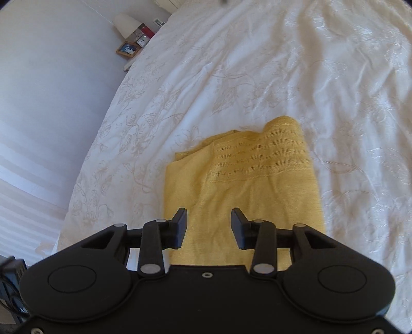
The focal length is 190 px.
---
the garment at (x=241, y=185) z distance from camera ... 8.5 inches.
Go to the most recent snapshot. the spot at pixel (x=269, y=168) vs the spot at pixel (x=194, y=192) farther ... The spot at pixel (x=194, y=192).
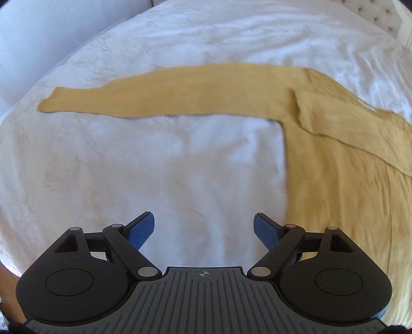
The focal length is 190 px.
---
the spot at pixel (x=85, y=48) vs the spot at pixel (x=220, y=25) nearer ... The spot at pixel (x=85, y=48).
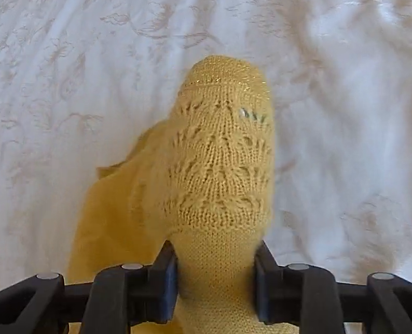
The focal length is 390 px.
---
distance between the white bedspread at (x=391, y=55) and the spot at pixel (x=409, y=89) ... 1.0 inches.
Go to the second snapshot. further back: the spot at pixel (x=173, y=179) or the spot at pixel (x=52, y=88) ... The spot at pixel (x=52, y=88).
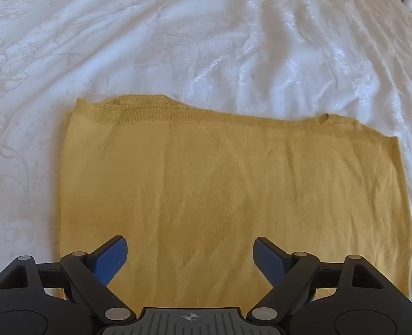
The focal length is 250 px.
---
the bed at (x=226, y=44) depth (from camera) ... 12.4 inches.
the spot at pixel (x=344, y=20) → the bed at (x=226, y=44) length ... 14.1 inches.
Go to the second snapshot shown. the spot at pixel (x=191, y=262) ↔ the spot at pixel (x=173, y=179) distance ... 3.6 inches.
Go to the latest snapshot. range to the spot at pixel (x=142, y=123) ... 9.3 inches.
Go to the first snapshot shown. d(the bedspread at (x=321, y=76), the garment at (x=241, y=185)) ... 7.3 inches.
